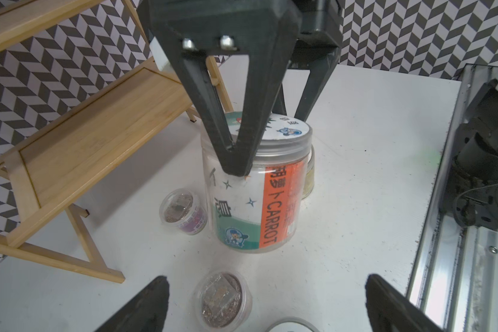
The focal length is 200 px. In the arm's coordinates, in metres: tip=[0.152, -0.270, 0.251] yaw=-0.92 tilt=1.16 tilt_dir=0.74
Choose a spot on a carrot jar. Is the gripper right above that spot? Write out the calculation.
Carrot jar: pixel (250, 202)
Where the gripper would land: (291, 317)
Error right in the image ~ -0.004 m
Error up in the image ~ 0.042 m
Image right, in the arm's axes = (cos(yaw), sin(yaw)) = (cos(-0.92), sin(-0.92)) = (0.606, -0.796)
Image up, in the arm's axes = (-sin(yaw), cos(yaw)) = (0.796, 0.606)
Move = error right * image right + error up * image up = -0.004 * (0.606, -0.796) + 0.042 * (0.796, 0.606) = (0.031, 0.029) m
Goal = tip + move = (0.152, -0.270) + (0.031, 0.029) = (0.183, -0.241) m
Distance to move = sqrt(0.031**2 + 0.029**2) = 0.042 m
Lined up (within 0.02 m)? 0.042 >= 0.02, so no
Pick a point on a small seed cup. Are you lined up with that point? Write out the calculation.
Small seed cup: pixel (221, 299)
Where the gripper would land: (291, 317)
Error right in the image ~ -0.082 m
Error up in the image ~ 0.016 m
Image right, in the arm's axes = (cos(yaw), sin(yaw)) = (cos(-0.92), sin(-0.92)) = (0.606, -0.796)
Image up, in the arm's axes = (-sin(yaw), cos(yaw)) = (0.796, 0.606)
Move = error right * image right + error up * image up = -0.082 * (0.606, -0.796) + 0.016 * (0.796, 0.606) = (-0.037, 0.075) m
Goal = tip + move = (0.152, -0.270) + (-0.037, 0.075) = (0.115, -0.195) m
Distance to move = sqrt((-0.037)**2 + 0.075**2) = 0.084 m
Lined up (within 0.02 m)? 0.084 >= 0.02, so no
